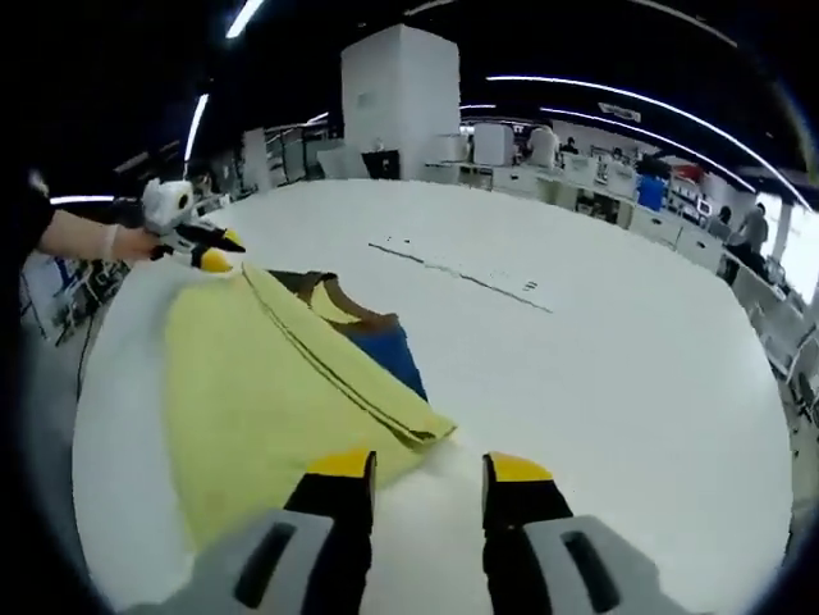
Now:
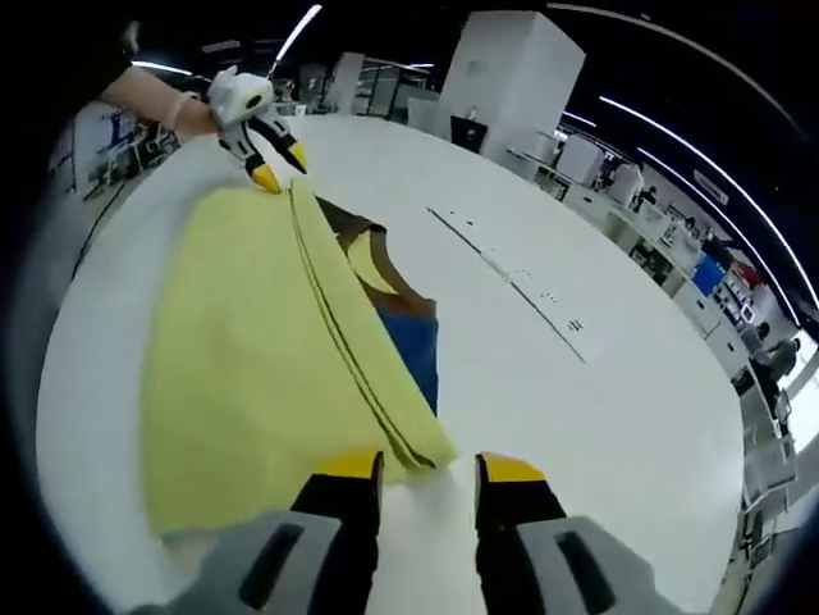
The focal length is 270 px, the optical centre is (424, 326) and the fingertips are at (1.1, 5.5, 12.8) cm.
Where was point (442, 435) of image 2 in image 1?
[436, 414]
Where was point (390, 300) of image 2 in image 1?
[358, 327]
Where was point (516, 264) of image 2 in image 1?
[458, 259]
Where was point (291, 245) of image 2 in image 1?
[261, 317]
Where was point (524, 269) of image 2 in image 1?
[466, 260]
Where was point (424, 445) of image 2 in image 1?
[422, 424]
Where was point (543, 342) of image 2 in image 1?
[505, 311]
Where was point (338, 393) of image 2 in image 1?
[337, 412]
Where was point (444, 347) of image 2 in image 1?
[417, 347]
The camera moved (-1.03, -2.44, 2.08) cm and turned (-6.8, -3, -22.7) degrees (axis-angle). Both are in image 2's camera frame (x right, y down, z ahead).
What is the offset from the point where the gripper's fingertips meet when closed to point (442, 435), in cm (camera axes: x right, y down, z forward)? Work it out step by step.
In image 1: (436, 414)
Lens distortion: small
Corrected for the turn = (436, 414) rotated by (6.8, 3, 22.7) degrees = (422, 381)
Parallax in y = 381 − 435 = -54 px
Pixels from centre = 381 − 326 = 55 px
Depth = (focal length × move down − pixels from centre × move ahead) / parallax = (270 × (-2.44) − 55 × 2.08) / (-54) = (-658.8 − 114.4) / (-54) = -773.2 / (-54) = 14.3 cm
Right of the camera ≈ 1.0 cm
Down from the camera ≈ 6.2 cm
Offset = (right, down, depth) − fingertips = (1.0, 6.2, 14.3) − (1.1, 5.5, 12.8) = (-0.1, 0.7, 1.5) cm
Between the fingers? no
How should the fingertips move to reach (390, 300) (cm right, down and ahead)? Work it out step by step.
In image 1: (358, 327)
Lens distortion: small
Corrected for the turn = (358, 327) rotated by (6.8, 3, 22.7) degrees = (383, 273)
Parallax in y = 273 − 300 = -27 px
Pixels from centre = 273 − 326 = -53 px
Depth = (focal length × move down − pixels from centre × move ahead) / parallax = (270 × (-2.44) − (-53) × 2.08) / (-27) = (-658.8 − (-110.24)) / (-27) = -548.56 / (-27) = 20.3 cm
Right of the camera = (x − centre x) × depth / focal length = (390 − 424) × 20.3 / 270 = -2.6 cm
Down from the camera = (y − centre y) × depth / focal length = (300 − 326) × 20.3 / 270 = -2.0 cm
Offset = (right, down, depth) − fingertips = (-2.6, -2.0, 20.3) − (1.1, 5.5, 12.8) = (-3.7, -7.5, 7.5) cm
Between the fingers? no
